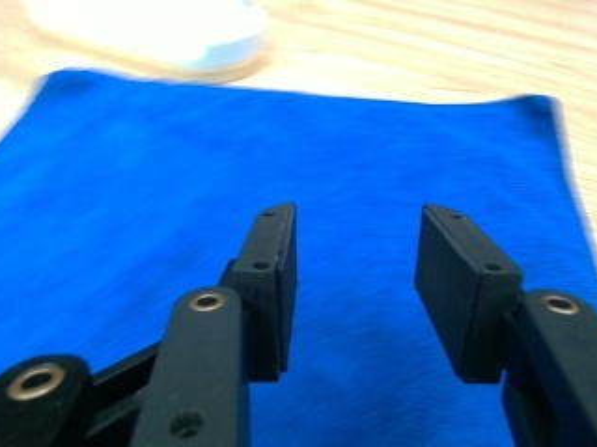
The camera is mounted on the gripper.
**Question:** Tell me how far into the scene point (495, 144) sits, measured from the camera. In centimeters, please.
**Answer:** 21.6 centimeters.

**Question:** Tell me how far into the scene point (109, 118) sits, measured from the camera. In centimeters, please.
**Answer:** 23.7 centimeters.

**Question:** Tell me how far into the scene point (528, 257) sits, measured from the camera. In centimeters, please.
**Answer:** 17.1 centimeters.

**Question:** Tell me how far into the scene the cloth at (256, 187) sits, measured from the camera. In centimeters, please.
**Answer:** 20.1 centimeters.

**Question:** Tell me how far into the scene point (8, 162) sits, measured from the camera. In centimeters, please.
**Answer:** 21.5 centimeters.

